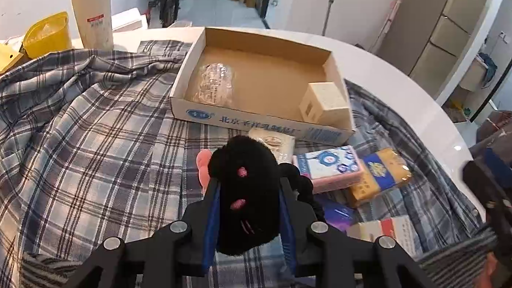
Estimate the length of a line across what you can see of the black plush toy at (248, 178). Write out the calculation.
Physical size ≈ 5.9 cm
Edge pixels: (232, 137), (273, 238)
Size in the image = sqrt((273 - 232)^2 + (238 - 137)^2) = 109 px
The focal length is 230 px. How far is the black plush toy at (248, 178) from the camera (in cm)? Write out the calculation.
Distance from the camera = focal length * physical size / size in the image = 230 * 5.9 / 109 = 12.4 cm
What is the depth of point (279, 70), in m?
0.380
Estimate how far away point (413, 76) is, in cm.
138.1
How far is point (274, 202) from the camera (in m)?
0.106
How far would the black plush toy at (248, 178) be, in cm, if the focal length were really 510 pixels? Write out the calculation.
Distance from the camera = focal length * physical size / size in the image = 510 * 5.9 / 109 = 27.6 cm
